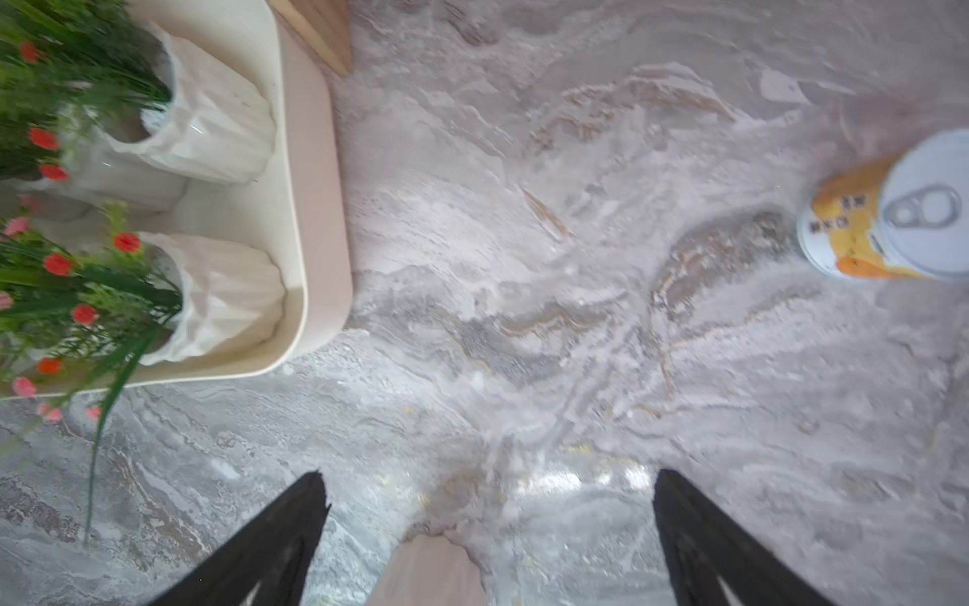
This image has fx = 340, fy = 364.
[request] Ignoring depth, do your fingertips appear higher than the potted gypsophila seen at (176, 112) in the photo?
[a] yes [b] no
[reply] b
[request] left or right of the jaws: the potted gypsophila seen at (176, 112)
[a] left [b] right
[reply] a
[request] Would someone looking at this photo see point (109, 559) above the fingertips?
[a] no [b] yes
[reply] a
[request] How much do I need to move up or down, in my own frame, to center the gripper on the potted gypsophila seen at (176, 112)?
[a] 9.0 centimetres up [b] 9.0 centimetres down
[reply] a
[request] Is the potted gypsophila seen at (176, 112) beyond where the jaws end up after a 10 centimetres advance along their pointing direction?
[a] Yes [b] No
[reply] a
